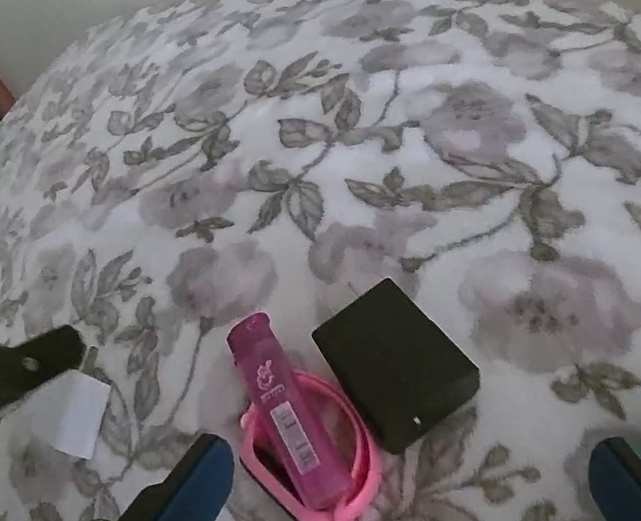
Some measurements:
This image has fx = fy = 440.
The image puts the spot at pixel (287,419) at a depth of 5.9 in.
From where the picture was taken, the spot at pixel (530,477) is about 5.3 in away.
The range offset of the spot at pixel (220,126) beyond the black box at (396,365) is 6.0 in.
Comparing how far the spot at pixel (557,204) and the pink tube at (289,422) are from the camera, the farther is the spot at pixel (557,204).
